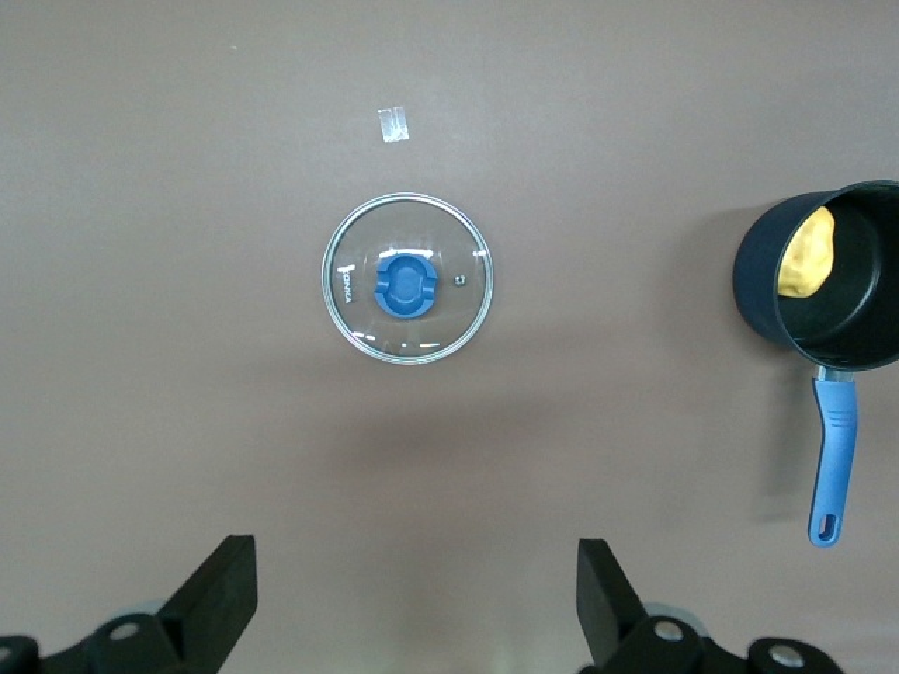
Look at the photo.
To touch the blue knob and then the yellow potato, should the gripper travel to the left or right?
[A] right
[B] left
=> [A] right
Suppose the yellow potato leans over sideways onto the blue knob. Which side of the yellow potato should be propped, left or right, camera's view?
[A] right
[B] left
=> [B] left
